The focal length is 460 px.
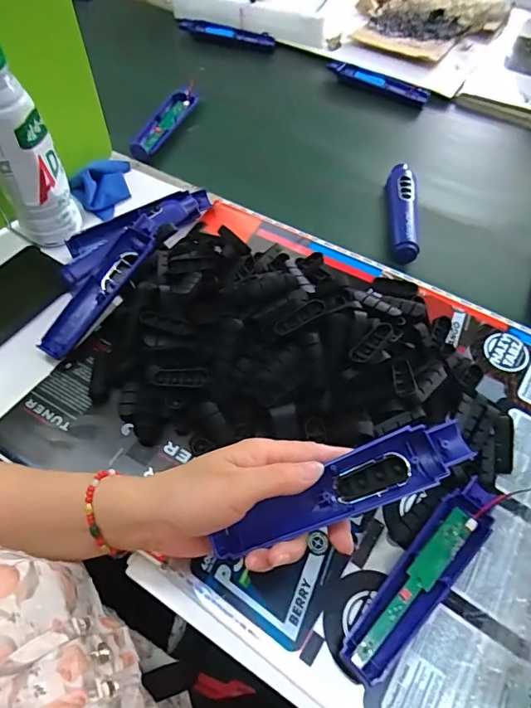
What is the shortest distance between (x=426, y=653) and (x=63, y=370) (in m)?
0.382

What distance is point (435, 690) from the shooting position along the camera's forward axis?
0.312 meters

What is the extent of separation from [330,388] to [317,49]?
2.406ft

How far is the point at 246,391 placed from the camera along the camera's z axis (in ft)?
1.312

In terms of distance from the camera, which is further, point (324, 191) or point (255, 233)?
point (324, 191)

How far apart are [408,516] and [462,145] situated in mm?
598

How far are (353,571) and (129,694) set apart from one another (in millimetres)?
171

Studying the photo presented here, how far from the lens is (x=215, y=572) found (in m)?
0.344

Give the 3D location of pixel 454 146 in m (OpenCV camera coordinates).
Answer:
(0.289, -0.318, 0.710)

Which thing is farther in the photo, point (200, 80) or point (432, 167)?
point (200, 80)

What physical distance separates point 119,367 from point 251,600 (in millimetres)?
221

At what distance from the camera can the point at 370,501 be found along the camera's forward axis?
0.981 feet

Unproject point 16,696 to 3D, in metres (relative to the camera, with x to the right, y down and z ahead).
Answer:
(-0.109, 0.151, 0.204)

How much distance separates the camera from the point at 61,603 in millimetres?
266

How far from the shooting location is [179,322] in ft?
1.408

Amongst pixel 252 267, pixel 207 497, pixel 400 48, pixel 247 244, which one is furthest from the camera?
pixel 400 48

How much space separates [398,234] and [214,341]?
278mm

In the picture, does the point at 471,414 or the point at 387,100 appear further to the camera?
the point at 387,100

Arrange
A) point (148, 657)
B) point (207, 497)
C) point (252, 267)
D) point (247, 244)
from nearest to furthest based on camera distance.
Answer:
point (207, 497)
point (148, 657)
point (252, 267)
point (247, 244)

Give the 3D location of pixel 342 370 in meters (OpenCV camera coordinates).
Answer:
(0.064, 0.014, 0.388)

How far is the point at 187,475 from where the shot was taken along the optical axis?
0.288 m

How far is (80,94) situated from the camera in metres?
0.511

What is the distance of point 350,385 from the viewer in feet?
1.270
